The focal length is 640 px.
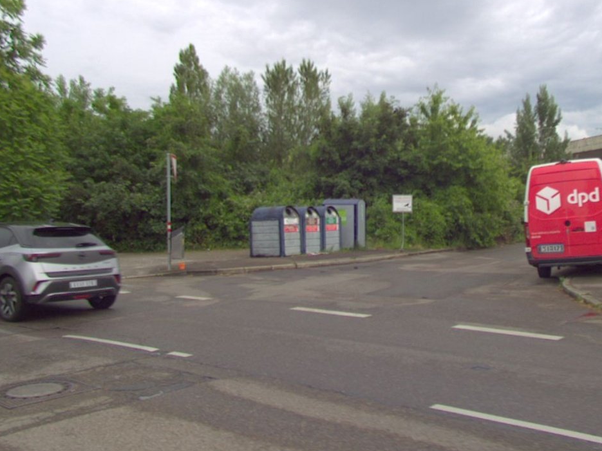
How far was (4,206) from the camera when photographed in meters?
20.2

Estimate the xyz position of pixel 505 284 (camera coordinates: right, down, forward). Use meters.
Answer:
(4.58, 1.29, 14.15)

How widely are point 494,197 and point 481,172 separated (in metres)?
1.37

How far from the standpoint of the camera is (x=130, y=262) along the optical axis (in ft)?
32.5

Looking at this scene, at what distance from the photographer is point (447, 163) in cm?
2796

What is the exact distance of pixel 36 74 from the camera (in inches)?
995

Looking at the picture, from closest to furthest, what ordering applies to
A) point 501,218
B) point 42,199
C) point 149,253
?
point 149,253 < point 42,199 < point 501,218

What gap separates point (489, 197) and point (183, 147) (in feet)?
45.2

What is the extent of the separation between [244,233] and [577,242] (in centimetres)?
1608

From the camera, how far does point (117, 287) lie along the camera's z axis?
9654 mm

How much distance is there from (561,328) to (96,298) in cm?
654

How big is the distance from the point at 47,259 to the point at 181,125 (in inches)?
839

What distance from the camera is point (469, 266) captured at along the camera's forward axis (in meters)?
19.3

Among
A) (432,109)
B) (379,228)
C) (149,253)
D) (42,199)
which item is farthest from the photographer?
(432,109)

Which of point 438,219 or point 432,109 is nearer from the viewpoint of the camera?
point 438,219

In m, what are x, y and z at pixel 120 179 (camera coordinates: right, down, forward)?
(-8.41, -2.09, 30.53)

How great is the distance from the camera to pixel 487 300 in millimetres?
11315

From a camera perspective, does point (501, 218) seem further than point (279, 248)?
Yes

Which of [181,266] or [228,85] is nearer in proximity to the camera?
[181,266]

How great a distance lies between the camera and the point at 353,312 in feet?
33.6

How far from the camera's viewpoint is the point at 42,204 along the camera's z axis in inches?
831

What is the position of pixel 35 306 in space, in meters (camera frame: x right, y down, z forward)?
(-3.83, 1.14, 9.59)

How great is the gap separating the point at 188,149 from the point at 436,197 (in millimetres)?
11290
